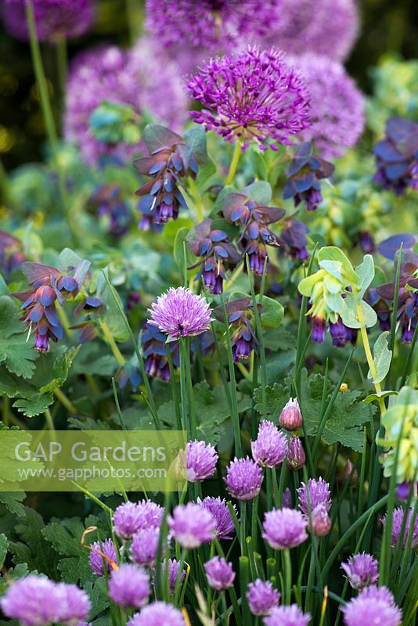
<question>Jaw opening for the allium 'purple sensation' globe at x=124, y=91?
1. 2.1 in
2. 3.9 in
3. 7.2 in
4. 1.2 in</question>
<answer>2.</answer>
